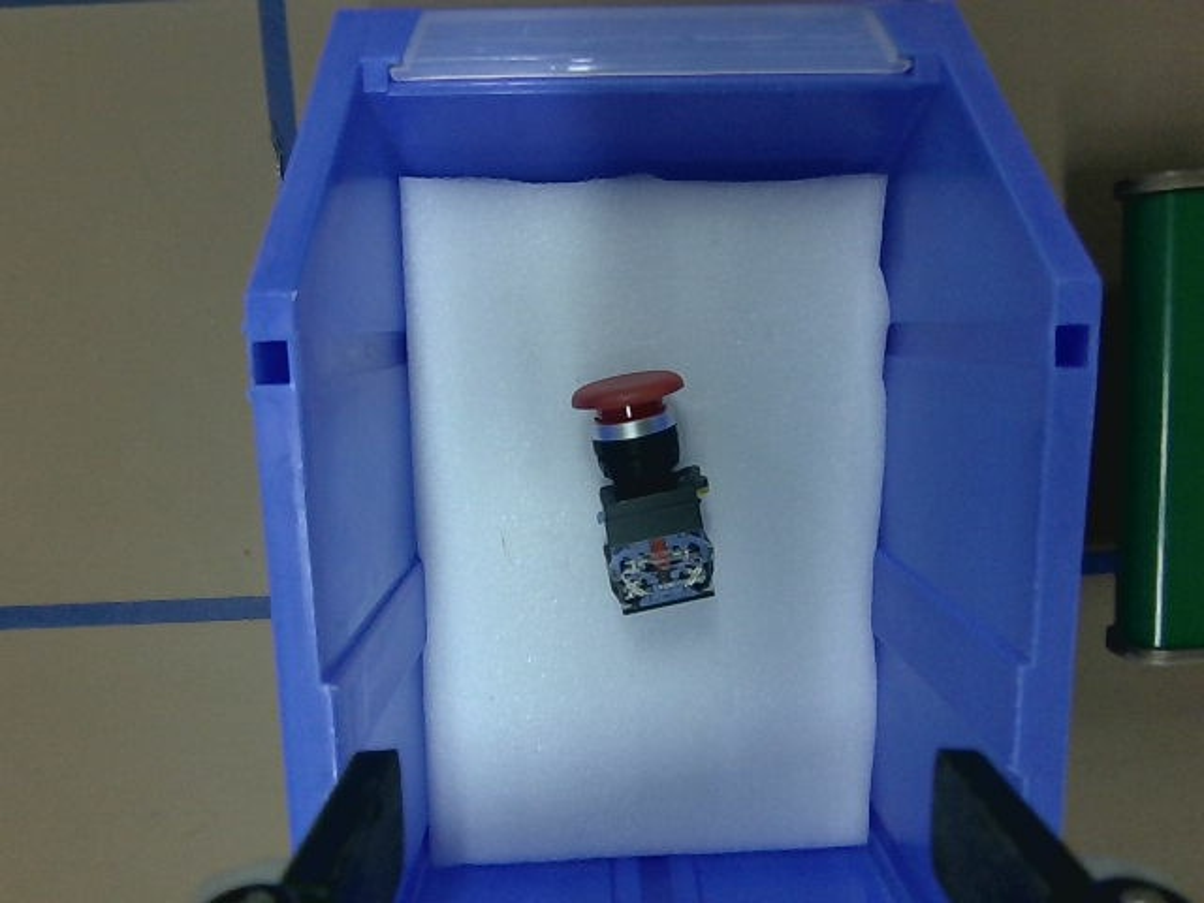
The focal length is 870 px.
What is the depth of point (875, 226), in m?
0.308
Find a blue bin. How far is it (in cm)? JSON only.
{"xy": [988, 367], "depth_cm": 24.0}
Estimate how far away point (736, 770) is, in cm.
33.9
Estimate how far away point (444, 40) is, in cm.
27.1
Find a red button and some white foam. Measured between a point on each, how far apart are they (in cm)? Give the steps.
Red button: at (629, 396), depth ≈ 28.0 cm
White foam: at (697, 725), depth ≈ 33.6 cm
Offset in the image plane ≈ 12.6 cm
Depth offset = 33.6 − 28.0 = 5.6 cm
Straight-line distance = √(offset in the image plane² + depth offset²) = √(12.6² + 5.6²) = 13.8 cm
